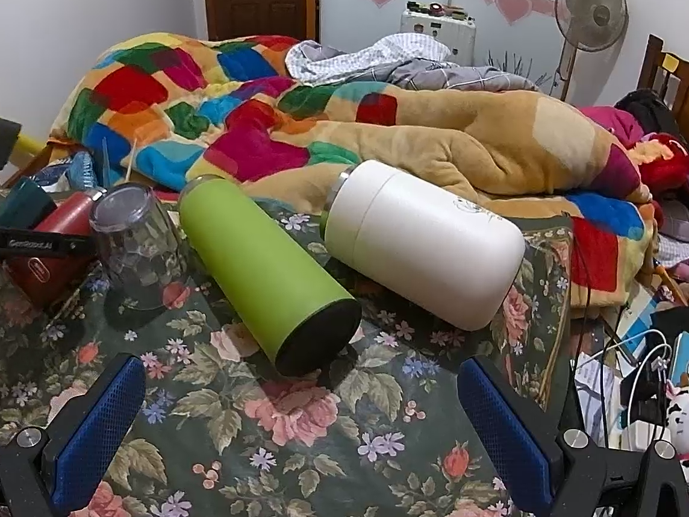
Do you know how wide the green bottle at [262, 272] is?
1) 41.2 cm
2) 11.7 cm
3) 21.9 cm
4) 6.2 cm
4
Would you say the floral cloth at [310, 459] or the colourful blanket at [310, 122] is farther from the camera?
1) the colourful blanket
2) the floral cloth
1
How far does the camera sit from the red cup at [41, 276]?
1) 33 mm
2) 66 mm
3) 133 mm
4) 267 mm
4
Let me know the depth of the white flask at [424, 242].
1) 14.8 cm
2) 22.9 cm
2
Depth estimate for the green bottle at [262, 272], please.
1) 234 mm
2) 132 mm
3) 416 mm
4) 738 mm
1
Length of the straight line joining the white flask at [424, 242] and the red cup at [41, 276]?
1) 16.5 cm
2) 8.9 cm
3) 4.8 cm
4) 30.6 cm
4
